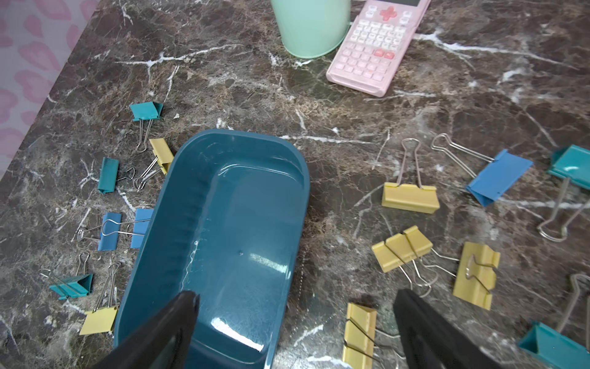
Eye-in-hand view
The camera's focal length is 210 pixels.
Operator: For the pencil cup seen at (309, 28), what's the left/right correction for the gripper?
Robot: Right by 2.0 centimeters
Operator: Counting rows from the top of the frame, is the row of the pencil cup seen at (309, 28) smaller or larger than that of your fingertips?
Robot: Smaller
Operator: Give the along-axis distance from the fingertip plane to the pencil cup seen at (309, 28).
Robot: Around 26.3 centimeters
